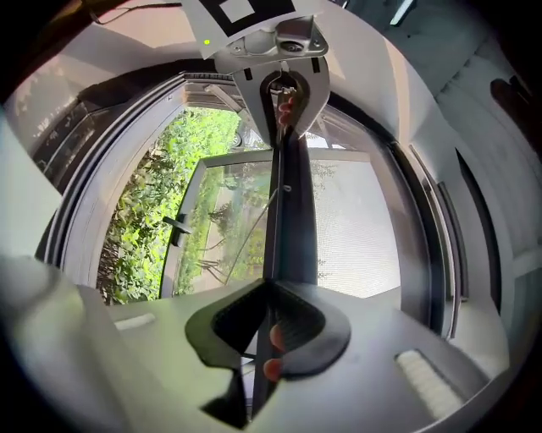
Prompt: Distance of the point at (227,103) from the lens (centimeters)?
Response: 31.2 cm.

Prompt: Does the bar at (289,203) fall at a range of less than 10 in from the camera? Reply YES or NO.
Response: YES.

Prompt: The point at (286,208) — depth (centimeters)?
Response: 13.2 cm.

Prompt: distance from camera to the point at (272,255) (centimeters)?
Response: 11.8 cm.

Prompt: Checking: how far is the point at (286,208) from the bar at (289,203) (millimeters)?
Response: 6 mm.

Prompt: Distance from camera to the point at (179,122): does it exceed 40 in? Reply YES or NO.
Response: NO.

